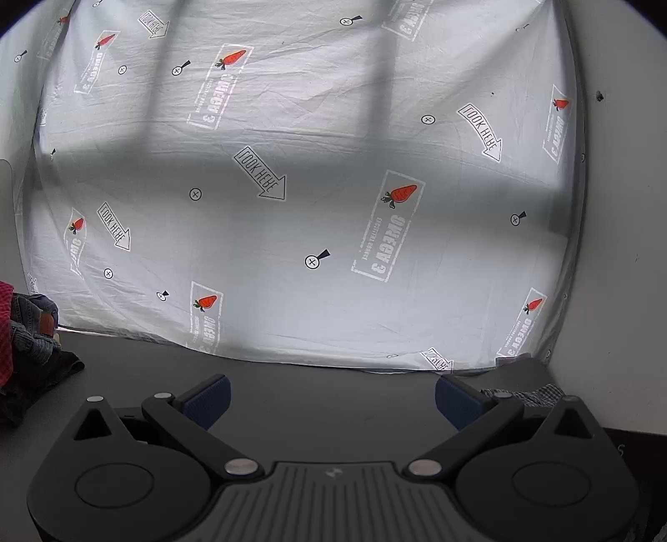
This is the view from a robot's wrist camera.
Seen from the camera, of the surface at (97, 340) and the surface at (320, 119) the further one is the surface at (97, 340).
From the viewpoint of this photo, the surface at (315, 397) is 0.64 m away.
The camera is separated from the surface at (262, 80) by 0.52 m.
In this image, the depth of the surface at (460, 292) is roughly 0.67 m.
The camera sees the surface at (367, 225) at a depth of 0.59 m.
